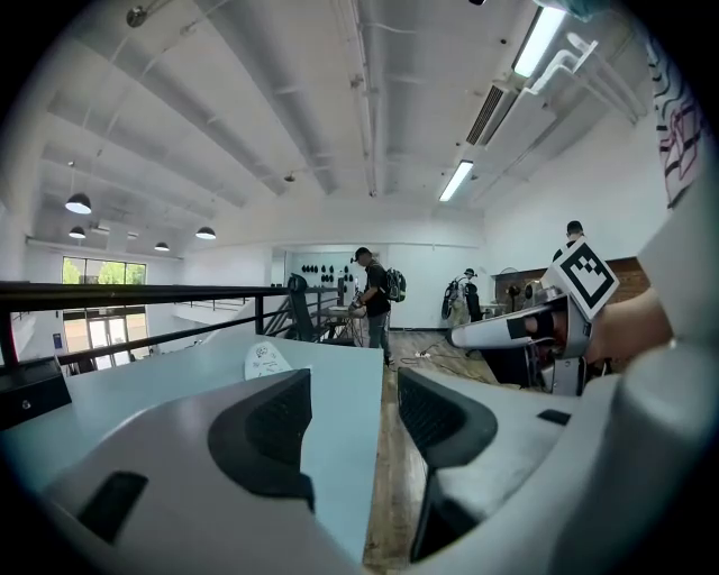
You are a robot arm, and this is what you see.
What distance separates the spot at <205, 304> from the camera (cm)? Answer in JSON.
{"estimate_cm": 460}
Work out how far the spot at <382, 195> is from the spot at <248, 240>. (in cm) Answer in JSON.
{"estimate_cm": 423}
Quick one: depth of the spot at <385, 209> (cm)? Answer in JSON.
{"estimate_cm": 424}
